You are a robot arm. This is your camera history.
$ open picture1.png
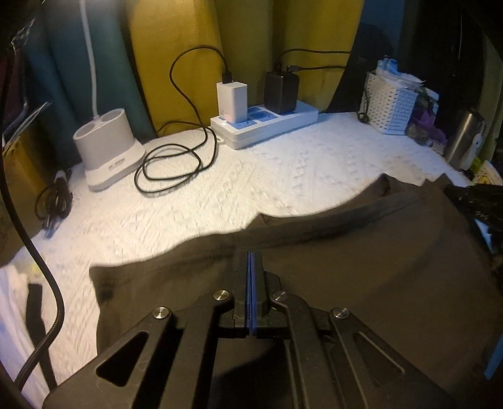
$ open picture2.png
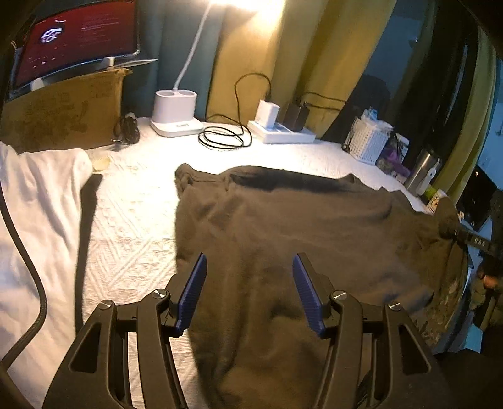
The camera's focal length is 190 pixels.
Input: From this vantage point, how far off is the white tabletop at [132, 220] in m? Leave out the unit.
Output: 0.175
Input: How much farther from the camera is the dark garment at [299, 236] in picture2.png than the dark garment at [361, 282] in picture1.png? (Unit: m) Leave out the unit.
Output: 0.083
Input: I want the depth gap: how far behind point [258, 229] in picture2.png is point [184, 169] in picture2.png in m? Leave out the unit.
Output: 0.039
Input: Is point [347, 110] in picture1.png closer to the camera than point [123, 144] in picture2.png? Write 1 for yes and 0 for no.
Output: 0
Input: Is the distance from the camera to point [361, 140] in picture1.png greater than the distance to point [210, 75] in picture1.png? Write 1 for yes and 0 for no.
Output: 1
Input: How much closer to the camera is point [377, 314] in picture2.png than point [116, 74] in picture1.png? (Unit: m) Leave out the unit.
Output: 0.107
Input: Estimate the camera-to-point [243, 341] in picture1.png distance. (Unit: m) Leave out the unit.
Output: 0.106
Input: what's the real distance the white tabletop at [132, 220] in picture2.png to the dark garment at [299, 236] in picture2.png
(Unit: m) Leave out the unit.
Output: 0.185
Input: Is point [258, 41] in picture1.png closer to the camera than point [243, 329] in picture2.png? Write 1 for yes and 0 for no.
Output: 0
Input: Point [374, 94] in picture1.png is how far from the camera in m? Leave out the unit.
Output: 0.291
